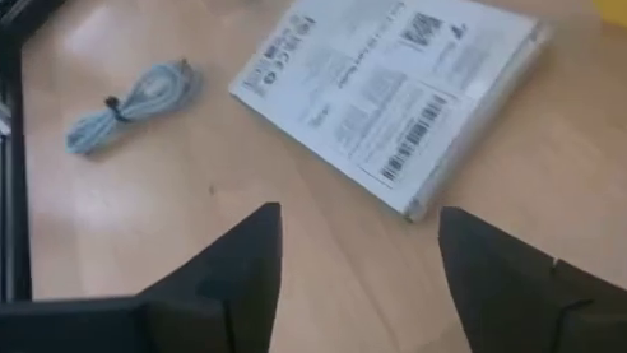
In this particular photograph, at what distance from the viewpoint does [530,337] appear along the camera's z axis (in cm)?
6.8

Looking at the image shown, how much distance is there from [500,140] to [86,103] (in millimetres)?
285

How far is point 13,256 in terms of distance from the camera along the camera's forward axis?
27.6cm

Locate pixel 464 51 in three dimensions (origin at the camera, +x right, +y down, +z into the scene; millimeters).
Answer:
(55, -46, 147)

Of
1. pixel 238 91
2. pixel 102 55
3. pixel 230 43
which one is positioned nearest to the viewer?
pixel 238 91

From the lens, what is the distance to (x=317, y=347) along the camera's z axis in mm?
154

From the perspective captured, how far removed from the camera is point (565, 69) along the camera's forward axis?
14.0cm

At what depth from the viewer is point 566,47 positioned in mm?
142

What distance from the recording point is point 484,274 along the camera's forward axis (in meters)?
0.082

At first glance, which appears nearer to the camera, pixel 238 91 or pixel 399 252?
pixel 399 252

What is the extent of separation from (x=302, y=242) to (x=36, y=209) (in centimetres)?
21.6

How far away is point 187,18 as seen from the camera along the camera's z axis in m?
0.278

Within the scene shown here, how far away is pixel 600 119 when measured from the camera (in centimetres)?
12.9

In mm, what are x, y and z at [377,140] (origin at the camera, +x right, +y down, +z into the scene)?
(24, -13, 155)

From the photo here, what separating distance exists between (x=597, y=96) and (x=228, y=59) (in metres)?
0.184

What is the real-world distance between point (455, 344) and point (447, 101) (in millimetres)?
81

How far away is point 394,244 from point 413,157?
0.107 feet

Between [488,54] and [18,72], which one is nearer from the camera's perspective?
[488,54]

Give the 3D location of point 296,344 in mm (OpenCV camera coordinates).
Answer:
(-6, 63, 158)

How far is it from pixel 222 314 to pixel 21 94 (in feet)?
1.328

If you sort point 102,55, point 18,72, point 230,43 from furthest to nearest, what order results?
1. point 18,72
2. point 102,55
3. point 230,43

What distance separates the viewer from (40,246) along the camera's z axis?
27.1 centimetres

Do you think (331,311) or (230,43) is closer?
(331,311)
